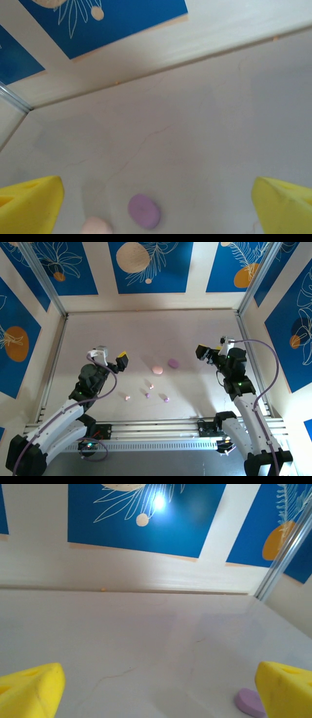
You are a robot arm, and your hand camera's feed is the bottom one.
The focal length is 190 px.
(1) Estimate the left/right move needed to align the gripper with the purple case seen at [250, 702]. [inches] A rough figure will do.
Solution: Best guess: 7 inches to the right.
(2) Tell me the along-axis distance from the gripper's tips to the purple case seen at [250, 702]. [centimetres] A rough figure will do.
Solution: 16 centimetres ahead.
